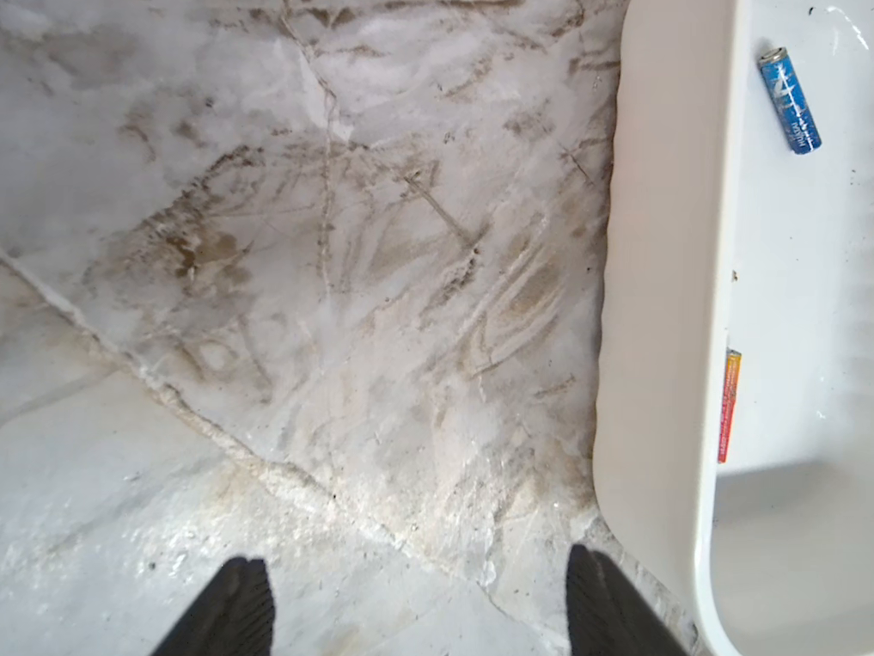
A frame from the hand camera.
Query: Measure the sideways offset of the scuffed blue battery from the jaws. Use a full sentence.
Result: Centering the tool tip on the scuffed blue battery calls for a sideways translation of 14.7 centimetres right.
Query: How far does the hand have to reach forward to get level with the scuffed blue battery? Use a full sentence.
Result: For the fingertips to be even with the scuffed blue battery, the arm must advance 18.2 centimetres.
